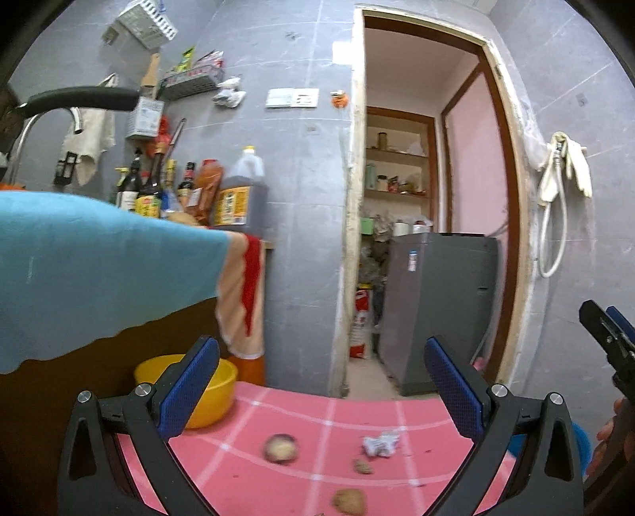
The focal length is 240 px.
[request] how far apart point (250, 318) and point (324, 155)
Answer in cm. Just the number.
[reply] 51.4
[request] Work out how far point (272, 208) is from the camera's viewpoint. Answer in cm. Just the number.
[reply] 70.2
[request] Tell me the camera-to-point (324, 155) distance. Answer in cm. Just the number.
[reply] 68.8
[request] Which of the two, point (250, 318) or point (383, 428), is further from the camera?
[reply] point (250, 318)
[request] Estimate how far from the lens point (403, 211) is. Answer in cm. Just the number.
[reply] 198.4
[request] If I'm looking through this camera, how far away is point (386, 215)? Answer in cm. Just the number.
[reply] 198.0
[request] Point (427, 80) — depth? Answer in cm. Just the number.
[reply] 147.8
